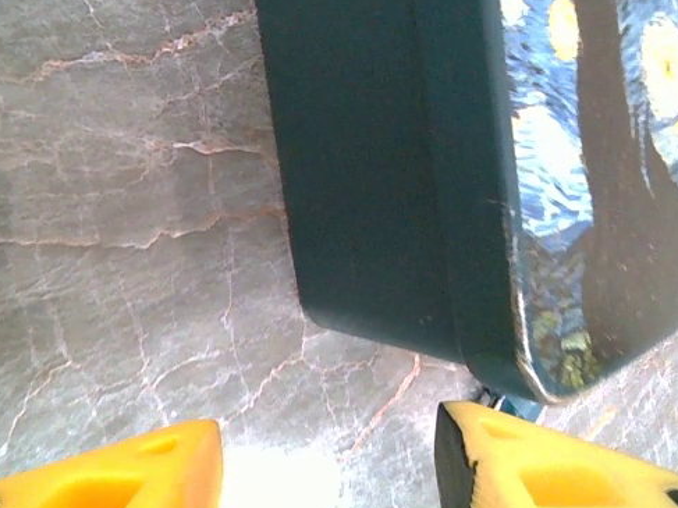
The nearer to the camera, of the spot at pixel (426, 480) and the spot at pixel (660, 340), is the spot at pixel (660, 340).
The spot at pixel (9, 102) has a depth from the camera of 10.9 centimeters.
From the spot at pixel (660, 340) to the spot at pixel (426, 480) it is 9.7 centimeters.
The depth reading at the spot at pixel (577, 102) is 10.0 centimeters.
